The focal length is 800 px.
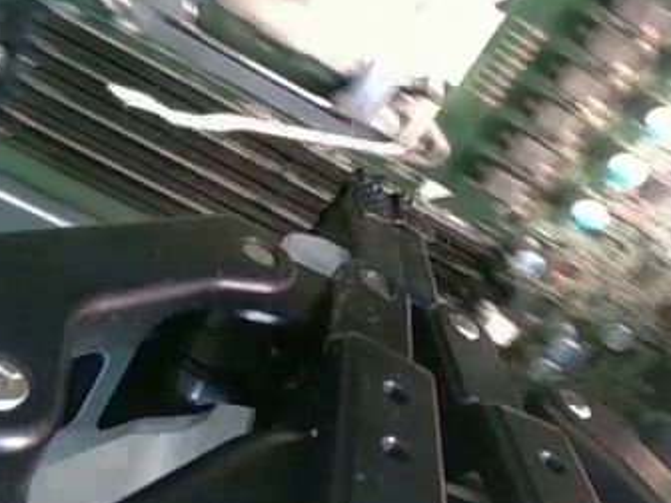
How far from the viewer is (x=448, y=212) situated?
0.217m

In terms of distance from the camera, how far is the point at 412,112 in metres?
0.197

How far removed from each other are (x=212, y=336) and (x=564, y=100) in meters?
0.129

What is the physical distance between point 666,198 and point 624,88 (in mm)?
35

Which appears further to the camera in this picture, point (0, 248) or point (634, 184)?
point (634, 184)

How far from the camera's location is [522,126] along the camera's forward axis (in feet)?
0.668

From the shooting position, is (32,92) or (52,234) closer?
(52,234)

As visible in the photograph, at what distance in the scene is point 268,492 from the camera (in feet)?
0.251

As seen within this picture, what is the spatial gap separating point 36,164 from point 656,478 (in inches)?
6.53

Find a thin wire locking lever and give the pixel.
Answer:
(222, 120)

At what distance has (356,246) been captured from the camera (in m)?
0.133

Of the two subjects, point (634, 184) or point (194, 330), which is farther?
point (634, 184)

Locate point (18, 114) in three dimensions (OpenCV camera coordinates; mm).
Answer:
(-80, -35, 199)

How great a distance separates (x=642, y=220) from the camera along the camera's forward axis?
0.218 m

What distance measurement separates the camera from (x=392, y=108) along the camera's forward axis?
19.6 centimetres

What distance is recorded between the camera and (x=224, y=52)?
7.53 inches

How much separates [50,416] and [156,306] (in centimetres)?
2.6

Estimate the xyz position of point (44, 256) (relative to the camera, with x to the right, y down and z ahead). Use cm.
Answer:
(-3.2, 0.1, 8.7)
